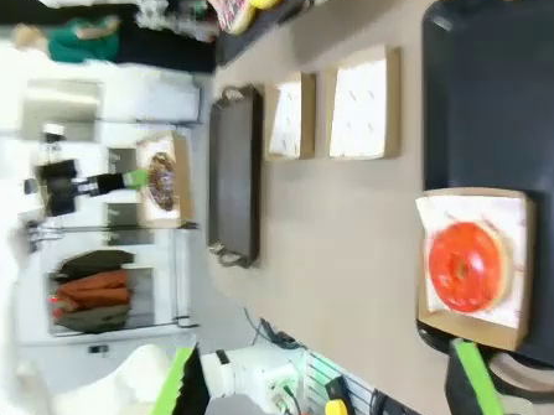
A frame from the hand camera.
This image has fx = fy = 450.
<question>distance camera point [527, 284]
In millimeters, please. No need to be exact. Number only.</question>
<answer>355</answer>
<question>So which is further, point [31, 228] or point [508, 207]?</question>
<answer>point [31, 228]</answer>
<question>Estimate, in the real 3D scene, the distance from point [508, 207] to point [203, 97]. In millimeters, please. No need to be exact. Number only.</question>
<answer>3951</answer>
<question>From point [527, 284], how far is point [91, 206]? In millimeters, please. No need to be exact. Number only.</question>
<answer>3973</answer>
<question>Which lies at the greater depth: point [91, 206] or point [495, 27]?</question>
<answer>point [91, 206]</answer>
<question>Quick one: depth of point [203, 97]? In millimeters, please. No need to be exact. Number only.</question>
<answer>4077</answer>
